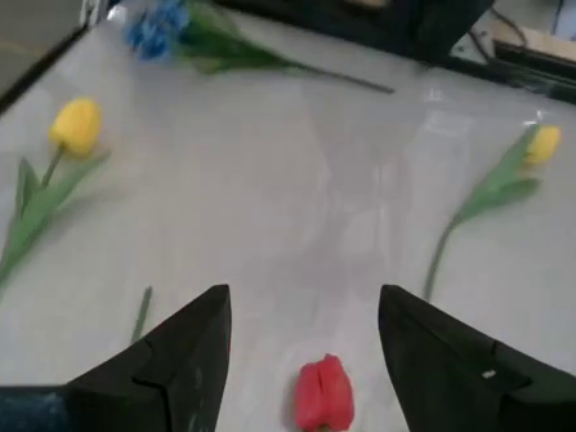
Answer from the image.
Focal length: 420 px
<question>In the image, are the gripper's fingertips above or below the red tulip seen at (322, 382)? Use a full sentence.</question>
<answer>In the image, the gripper's fingertips are above the red tulip seen at (322, 382).</answer>
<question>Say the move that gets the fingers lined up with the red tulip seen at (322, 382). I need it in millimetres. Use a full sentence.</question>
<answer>Lining the jaws up with the red tulip seen at (322, 382) requires a translation of 21 mm right and 107 mm down.</answer>
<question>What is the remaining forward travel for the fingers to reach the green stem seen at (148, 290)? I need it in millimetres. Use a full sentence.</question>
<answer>Looking down the gripper's axis, the fingertips are behind the green stem seen at (148, 290) by 156 mm.</answer>
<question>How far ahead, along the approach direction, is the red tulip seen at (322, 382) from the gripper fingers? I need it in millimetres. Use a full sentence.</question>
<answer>Depth-wise, along the approach, the red tulip seen at (322, 382) lies in front of the fingers by 97 mm.</answer>
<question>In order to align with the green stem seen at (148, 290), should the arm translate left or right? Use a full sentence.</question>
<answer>The side of the gripper that the green stem seen at (148, 290) is on is the left.</answer>
